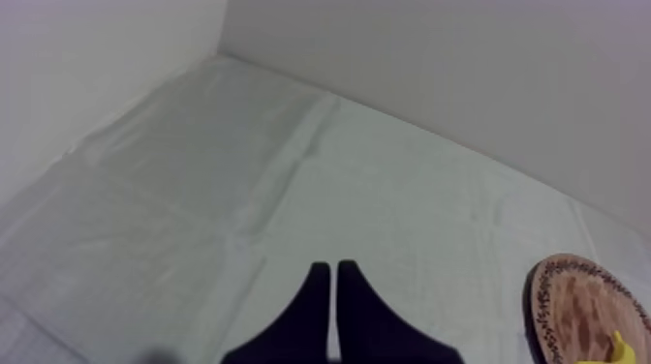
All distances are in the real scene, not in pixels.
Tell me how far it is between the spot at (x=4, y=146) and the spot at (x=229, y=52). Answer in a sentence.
The segment joining the spot at (x=4, y=146) and the spot at (x=229, y=52) has a length of 47.5 centimetres.

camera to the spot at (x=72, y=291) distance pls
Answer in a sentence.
The camera is separated from the spot at (x=72, y=291) by 25.9 centimetres.

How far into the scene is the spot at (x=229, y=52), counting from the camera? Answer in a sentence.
The spot at (x=229, y=52) appears at a camera distance of 67.6 centimetres.

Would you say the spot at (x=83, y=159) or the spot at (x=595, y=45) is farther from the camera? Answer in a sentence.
Of the pair the spot at (x=83, y=159) and the spot at (x=595, y=45), the one farther out is the spot at (x=595, y=45).

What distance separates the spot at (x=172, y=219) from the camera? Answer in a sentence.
The range from the camera to the spot at (x=172, y=219) is 35.9 centimetres.

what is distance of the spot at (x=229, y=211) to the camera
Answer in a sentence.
The distance from the camera to the spot at (x=229, y=211) is 38.9 centimetres.

